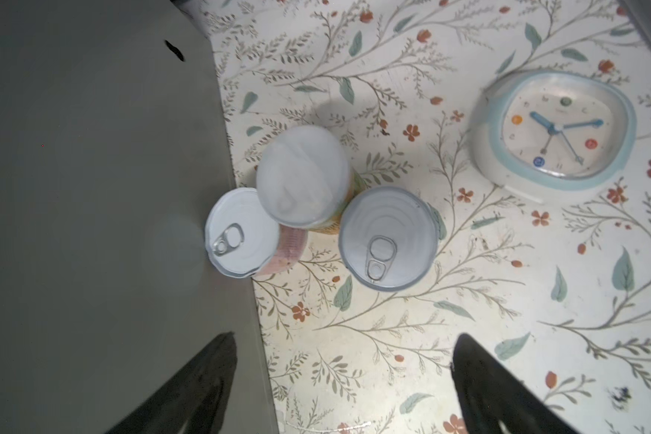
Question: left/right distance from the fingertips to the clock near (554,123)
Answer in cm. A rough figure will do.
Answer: right: 17 centimetres

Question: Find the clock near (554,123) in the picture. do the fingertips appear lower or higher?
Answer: lower

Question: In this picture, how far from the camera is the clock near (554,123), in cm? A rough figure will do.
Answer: 20 centimetres

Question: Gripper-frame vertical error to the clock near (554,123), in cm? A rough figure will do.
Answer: up: 5 centimetres

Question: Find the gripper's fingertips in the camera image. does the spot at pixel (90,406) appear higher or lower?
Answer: lower

